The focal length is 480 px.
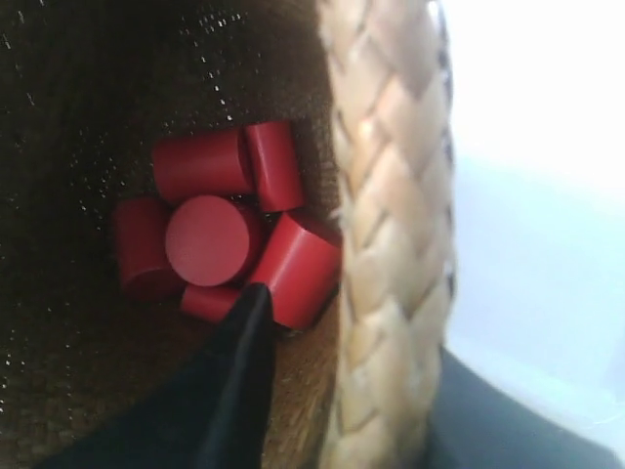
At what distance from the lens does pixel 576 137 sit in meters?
0.32

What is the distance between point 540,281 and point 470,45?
16.9 centimetres

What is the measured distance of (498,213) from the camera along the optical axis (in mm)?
317

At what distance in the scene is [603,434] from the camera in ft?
0.92

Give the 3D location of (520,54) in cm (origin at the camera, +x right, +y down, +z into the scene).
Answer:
(14.4, -11.0, 33.4)

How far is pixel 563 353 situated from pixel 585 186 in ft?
0.35

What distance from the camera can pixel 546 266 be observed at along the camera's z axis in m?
0.30

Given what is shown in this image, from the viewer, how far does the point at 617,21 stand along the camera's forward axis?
1.065ft

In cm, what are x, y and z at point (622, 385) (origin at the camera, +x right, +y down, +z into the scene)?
(18.3, 10.1, 28.5)

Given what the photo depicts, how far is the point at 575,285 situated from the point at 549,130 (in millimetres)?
102

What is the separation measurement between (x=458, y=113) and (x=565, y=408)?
0.646 feet

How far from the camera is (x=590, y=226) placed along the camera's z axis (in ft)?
1.00

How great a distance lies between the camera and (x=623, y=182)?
305 mm

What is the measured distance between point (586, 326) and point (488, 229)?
0.264ft

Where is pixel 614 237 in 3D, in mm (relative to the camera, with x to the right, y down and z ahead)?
(188, 15, 301)

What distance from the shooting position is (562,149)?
317mm

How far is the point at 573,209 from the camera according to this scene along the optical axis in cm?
30.8

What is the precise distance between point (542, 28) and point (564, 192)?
11.6 cm
